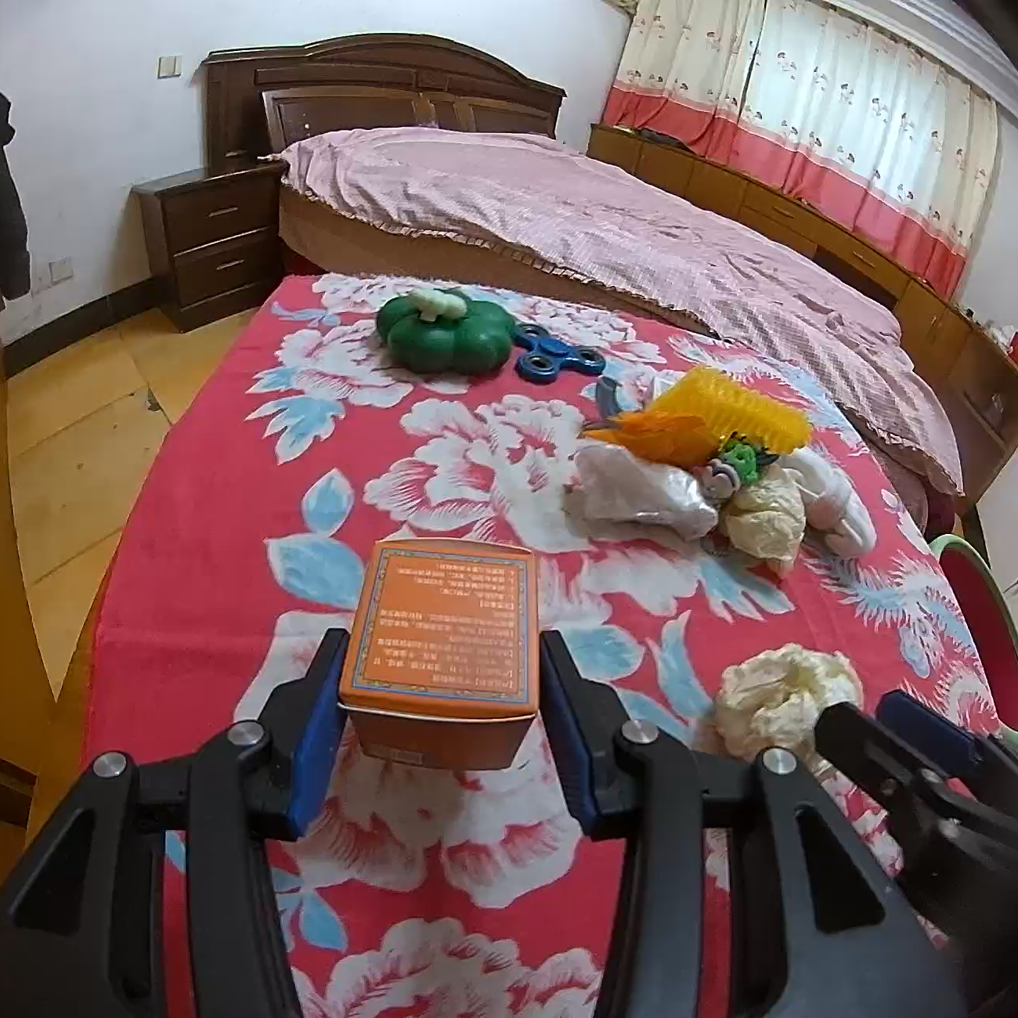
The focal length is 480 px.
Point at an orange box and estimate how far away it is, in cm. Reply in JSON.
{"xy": [439, 673], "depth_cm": 10.1}
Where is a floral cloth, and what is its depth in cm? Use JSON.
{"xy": [435, 892], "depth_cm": 11.7}
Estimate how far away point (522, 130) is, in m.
1.951
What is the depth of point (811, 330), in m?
0.632
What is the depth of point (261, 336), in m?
0.310
